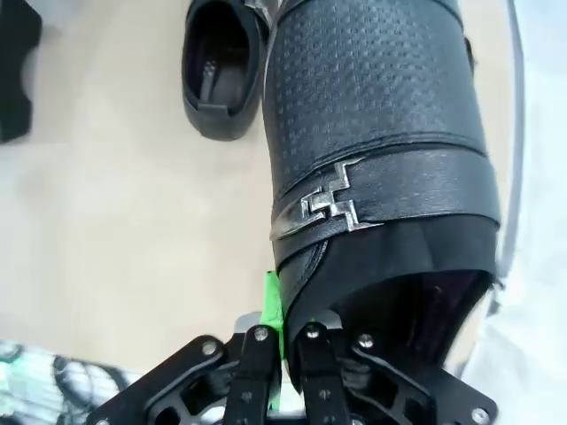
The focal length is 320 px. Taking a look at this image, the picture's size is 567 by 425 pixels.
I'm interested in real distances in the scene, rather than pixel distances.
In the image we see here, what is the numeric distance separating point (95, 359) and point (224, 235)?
0.887ft

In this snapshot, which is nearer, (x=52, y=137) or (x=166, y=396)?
(x=166, y=396)

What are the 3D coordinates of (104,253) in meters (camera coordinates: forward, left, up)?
(0.347, 0.217, -0.039)

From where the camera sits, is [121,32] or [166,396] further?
[121,32]

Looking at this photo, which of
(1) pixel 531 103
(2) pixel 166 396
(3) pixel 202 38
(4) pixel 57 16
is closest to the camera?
(2) pixel 166 396

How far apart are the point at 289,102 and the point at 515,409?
1693mm

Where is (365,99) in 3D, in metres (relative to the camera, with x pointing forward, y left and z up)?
(0.096, -0.027, 0.039)

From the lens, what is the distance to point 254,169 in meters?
0.347

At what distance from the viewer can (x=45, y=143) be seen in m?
0.314

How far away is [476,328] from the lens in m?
0.421

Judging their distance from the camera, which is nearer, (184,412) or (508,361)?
(184,412)

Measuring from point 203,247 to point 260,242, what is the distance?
6.6 centimetres

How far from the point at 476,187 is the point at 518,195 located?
5.186 feet

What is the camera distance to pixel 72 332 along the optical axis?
0.361 m

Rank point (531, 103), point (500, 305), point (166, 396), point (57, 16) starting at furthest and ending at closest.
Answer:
1. point (500, 305)
2. point (531, 103)
3. point (57, 16)
4. point (166, 396)

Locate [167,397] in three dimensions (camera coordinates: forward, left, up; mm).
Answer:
(80, 33, -51)

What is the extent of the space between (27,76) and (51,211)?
0.615 ft

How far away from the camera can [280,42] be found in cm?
11.5

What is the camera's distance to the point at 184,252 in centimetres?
35.7

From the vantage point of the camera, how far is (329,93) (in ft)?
0.333

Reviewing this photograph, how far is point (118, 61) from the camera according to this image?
30.7cm

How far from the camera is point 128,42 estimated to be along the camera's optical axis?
0.304 meters

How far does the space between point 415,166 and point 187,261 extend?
1.035ft
